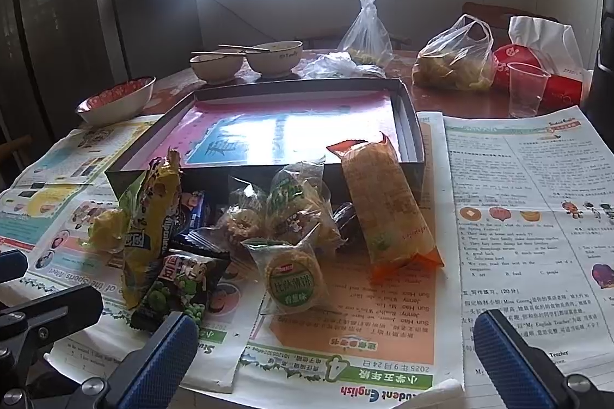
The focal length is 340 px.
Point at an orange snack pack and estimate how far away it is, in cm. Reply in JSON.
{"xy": [397, 233], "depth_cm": 20.9}
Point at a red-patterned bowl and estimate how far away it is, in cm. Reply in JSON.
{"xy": [118, 103], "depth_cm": 45.4}
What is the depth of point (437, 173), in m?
0.303
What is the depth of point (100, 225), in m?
0.226
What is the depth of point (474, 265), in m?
0.219
